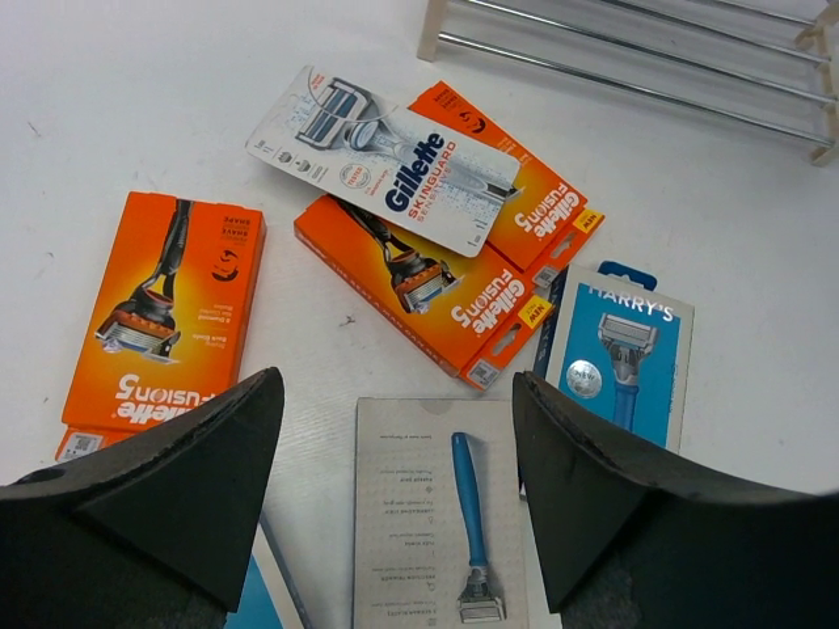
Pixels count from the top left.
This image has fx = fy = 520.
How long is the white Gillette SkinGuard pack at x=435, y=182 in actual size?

Judging from the image, the white Gillette SkinGuard pack at x=435, y=182 is about 0.199 m long.

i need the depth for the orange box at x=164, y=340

Seen from the camera, the orange box at x=164, y=340 lies at a depth of 0.356 m.

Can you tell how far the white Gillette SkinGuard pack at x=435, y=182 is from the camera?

By my estimate, the white Gillette SkinGuard pack at x=435, y=182 is 0.406 m from the camera.

